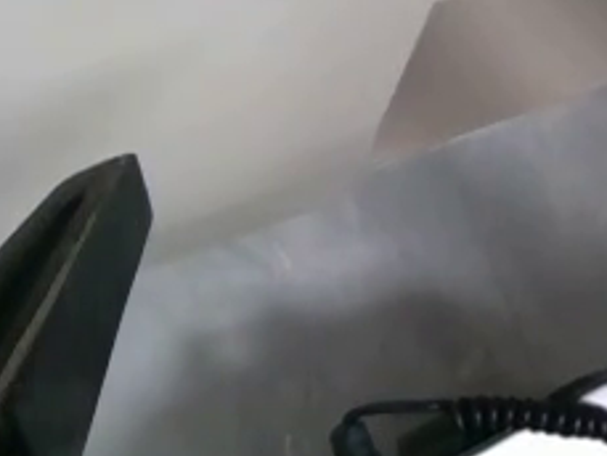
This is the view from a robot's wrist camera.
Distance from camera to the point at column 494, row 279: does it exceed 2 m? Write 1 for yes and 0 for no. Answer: 0
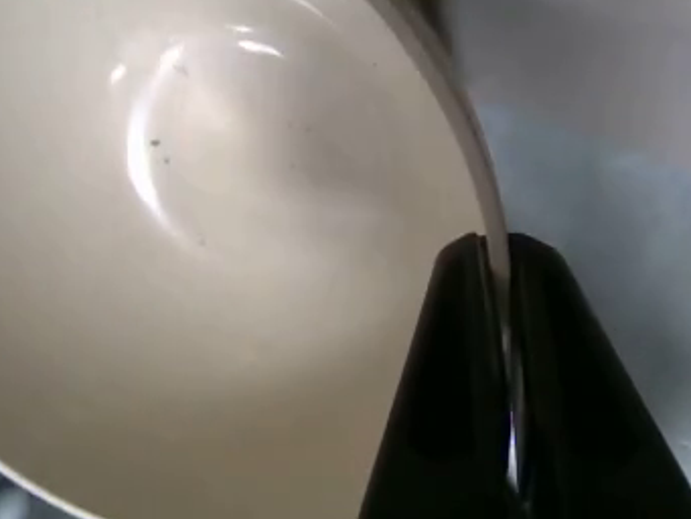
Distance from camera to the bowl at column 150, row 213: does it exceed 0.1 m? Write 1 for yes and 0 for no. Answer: 1
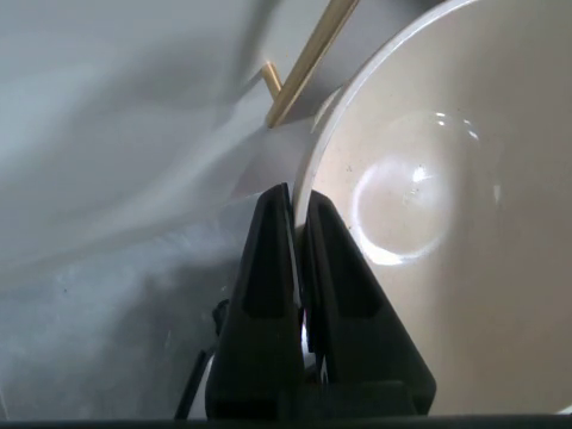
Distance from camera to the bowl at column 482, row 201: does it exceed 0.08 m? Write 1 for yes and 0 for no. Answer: 1
